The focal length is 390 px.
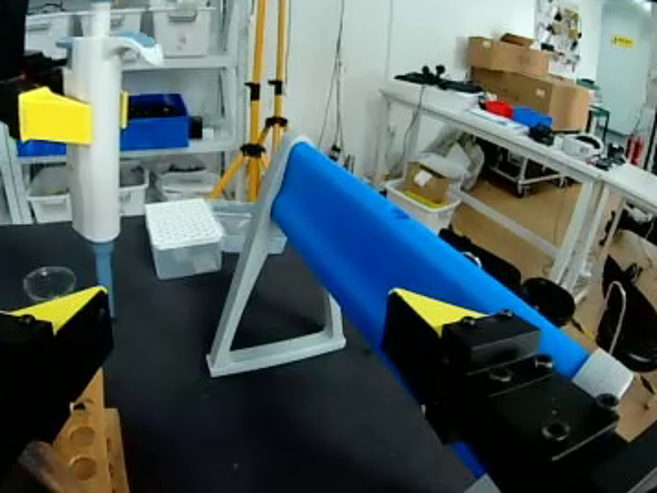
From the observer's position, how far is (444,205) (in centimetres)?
217.4

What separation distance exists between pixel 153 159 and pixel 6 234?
163.3cm

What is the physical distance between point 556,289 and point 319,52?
6.563 feet

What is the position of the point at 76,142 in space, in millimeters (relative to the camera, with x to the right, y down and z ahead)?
(-123, -47, 156)

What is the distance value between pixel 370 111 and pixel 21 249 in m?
2.602

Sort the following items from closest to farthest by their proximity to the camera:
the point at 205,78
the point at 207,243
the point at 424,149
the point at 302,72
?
the point at 207,243 → the point at 205,78 → the point at 302,72 → the point at 424,149

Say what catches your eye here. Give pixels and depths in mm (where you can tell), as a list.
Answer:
- white tip box (184, 238): 532 mm
- held pipette (92, 142): 165 mm
- small beaker (45, 282)

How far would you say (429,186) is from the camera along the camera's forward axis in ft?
7.049

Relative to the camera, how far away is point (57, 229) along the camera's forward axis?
591 mm

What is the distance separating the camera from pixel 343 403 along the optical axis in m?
0.406

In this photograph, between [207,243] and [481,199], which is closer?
[207,243]

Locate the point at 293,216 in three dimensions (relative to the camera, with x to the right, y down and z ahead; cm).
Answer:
(-2.7, -2.3, 29.4)

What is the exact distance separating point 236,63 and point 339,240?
1.666 metres

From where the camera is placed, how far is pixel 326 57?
2.367 metres

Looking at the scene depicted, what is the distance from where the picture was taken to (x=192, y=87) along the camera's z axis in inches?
80.46

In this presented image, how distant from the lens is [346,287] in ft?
0.764

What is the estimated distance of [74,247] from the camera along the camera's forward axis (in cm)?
55.7

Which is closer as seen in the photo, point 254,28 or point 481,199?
point 254,28
